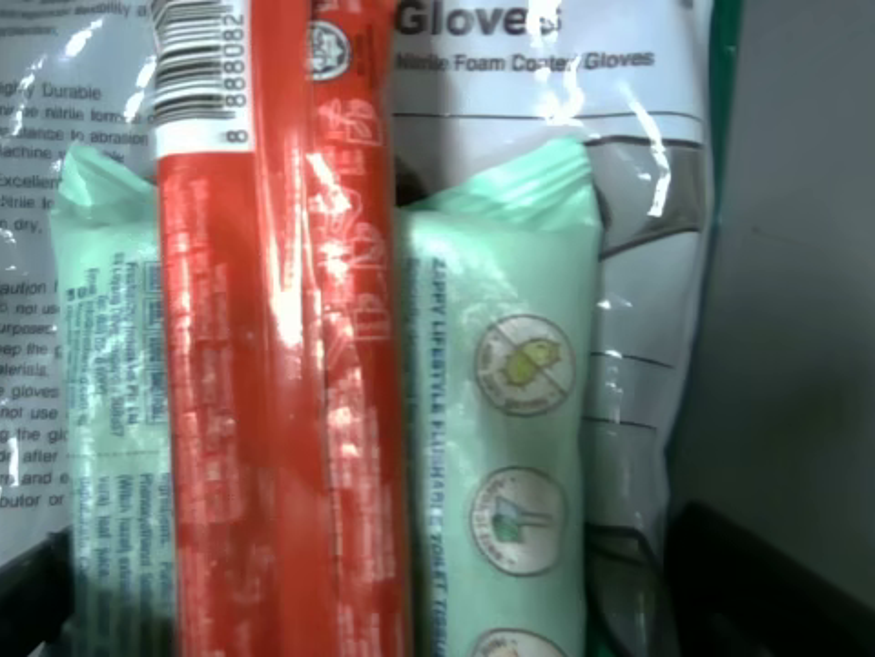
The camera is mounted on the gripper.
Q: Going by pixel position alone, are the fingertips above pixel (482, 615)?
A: Yes
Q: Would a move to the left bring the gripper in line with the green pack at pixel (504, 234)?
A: No
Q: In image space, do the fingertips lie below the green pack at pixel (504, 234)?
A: Yes
